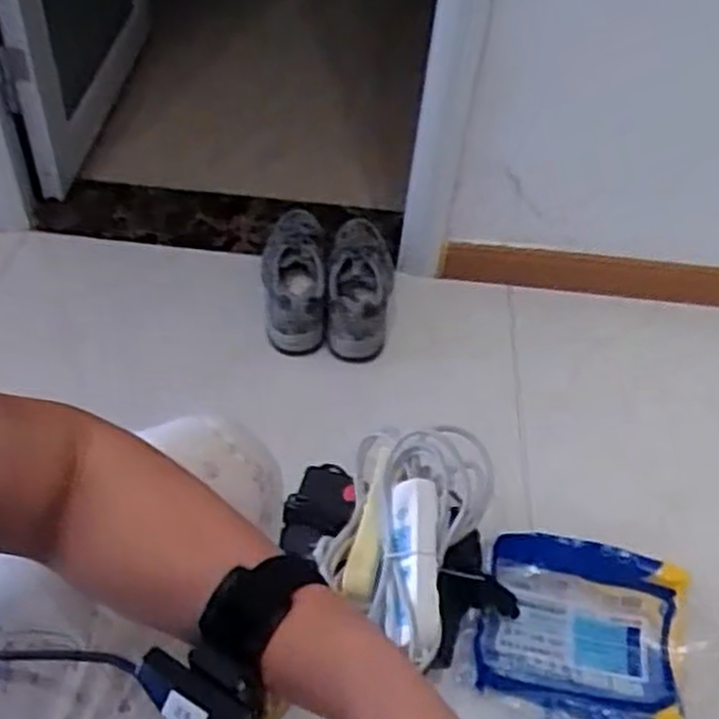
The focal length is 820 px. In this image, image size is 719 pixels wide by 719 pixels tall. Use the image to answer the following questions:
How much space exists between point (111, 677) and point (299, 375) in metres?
0.773

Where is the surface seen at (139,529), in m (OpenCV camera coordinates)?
(-0.106, 0.082, 0.397)

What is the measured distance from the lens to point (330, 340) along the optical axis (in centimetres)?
121.6

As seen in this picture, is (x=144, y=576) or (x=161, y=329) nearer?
(x=144, y=576)

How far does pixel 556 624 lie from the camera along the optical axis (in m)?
0.970

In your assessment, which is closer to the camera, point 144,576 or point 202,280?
point 144,576

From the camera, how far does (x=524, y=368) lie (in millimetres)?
1322

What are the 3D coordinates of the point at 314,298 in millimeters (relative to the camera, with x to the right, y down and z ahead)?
(-66, -89, 1209)

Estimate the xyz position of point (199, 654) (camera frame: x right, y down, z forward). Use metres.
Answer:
(-0.075, 0.139, 0.387)

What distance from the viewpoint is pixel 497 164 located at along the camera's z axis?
131.6cm

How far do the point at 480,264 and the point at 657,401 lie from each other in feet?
1.179

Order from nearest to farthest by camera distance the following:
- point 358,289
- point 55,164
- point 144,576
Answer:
point 144,576
point 358,289
point 55,164

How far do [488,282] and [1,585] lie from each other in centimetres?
105.9

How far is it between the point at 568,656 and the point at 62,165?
1.124 metres

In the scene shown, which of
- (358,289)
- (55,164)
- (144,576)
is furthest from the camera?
(55,164)

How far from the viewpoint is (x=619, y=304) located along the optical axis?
1391 millimetres

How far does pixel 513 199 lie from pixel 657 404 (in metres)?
0.395

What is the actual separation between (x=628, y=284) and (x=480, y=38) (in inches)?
18.64

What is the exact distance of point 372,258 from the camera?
4.195 feet

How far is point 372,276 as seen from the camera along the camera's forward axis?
126.9cm

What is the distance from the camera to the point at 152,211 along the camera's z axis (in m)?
1.488

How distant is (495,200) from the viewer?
1.335 metres

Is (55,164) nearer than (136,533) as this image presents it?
No
